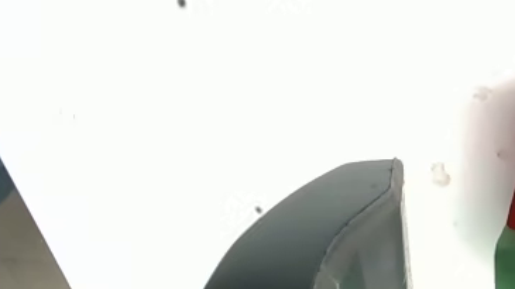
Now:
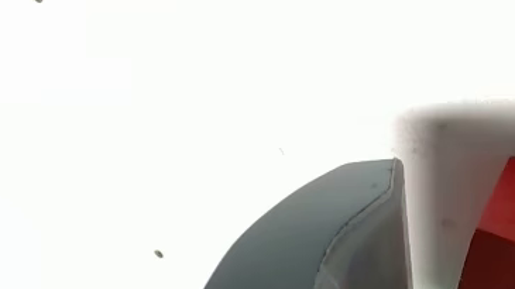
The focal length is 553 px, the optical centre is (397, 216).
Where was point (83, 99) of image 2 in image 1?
[209, 82]
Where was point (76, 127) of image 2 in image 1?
[200, 107]
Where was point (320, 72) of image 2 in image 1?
[405, 43]
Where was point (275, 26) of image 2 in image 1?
[371, 11]
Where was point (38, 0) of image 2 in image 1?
[182, 7]
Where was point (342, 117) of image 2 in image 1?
[420, 76]
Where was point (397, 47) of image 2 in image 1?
[463, 19]
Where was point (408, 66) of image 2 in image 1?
[471, 33]
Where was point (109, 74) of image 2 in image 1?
[233, 60]
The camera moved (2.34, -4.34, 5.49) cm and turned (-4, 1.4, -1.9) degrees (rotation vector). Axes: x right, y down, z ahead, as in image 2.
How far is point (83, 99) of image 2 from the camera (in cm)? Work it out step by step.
Match in image 1: (209, 82)
Lens distortion: small
With the camera's turn undone = (209, 82) rotated by (4, -1.4, 1.9) degrees = (195, 32)
Parallax in x = 195 - 83 = 112 px
Pixels from centre = 195 - 397 = -202 px
Depth = (focal length * move right - pixels from centre * move ahead) / parallax = (553 * 2.34 - (-202) * 5.49) / 112 = (1294.02 - (-1108.98)) / 112 = 2403 / 112 = 21.5 cm
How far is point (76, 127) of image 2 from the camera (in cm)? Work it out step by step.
Match in image 1: (200, 107)
Lens distortion: small
With the camera's turn undone = (200, 107) rotated by (4, -1.4, 1.9) degrees = (186, 58)
Parallax in x = 186 - 76 = 110 px
Pixels from centre = 186 - 397 = -211 px
Depth = (focal length * move right - pixels from centre * move ahead) / parallax = (553 * 2.34 - (-211) * 5.49) / 110 = (1294.02 - (-1158.39)) / 110 = 2452.41 / 110 = 22.3 cm
